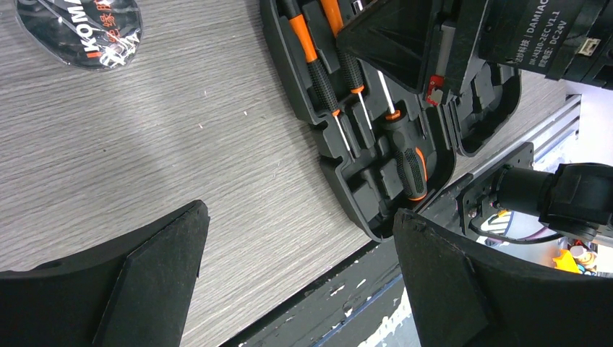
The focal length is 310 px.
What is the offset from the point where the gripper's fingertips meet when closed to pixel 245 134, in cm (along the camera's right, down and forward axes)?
(-4.3, -4.8, 8.9)

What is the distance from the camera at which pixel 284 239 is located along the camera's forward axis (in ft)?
0.908

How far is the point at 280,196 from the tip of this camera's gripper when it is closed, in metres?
0.118

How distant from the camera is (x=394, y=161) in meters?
0.301

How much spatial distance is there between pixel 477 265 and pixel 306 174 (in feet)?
0.672

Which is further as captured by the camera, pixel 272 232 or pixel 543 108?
pixel 543 108

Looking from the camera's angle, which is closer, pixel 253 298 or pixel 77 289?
pixel 77 289

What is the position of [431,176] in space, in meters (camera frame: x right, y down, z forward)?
(0.144, 0.002, 0.357)

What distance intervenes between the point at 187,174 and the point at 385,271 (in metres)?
0.253

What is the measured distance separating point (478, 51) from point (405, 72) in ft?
0.178

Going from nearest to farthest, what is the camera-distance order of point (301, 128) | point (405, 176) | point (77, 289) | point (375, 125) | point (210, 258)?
point (77, 289), point (210, 258), point (301, 128), point (375, 125), point (405, 176)

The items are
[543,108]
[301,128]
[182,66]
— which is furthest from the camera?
[543,108]

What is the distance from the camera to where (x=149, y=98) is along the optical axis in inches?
7.79

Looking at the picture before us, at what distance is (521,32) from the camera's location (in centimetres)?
13.9

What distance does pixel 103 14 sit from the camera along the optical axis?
16.1cm

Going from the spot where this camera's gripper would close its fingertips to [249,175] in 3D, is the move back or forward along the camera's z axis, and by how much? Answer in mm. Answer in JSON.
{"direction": "forward", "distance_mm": 97}

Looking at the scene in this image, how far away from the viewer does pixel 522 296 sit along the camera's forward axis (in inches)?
2.38

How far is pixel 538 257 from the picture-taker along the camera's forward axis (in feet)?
1.956

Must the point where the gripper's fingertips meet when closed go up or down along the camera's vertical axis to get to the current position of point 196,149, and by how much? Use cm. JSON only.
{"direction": "up", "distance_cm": 3.6}

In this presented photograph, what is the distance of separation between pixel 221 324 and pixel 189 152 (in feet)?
0.476

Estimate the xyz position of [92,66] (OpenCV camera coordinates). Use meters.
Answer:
(-0.114, -0.058, 0.164)

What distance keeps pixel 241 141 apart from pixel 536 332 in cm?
20.9

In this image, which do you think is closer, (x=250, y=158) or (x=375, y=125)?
(x=250, y=158)

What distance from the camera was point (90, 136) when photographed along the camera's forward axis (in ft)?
0.605

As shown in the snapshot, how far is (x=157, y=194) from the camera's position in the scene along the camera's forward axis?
21.1 centimetres

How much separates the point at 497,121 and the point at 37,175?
448 mm

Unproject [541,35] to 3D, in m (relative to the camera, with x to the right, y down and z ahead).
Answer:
(0.102, -0.061, 0.134)
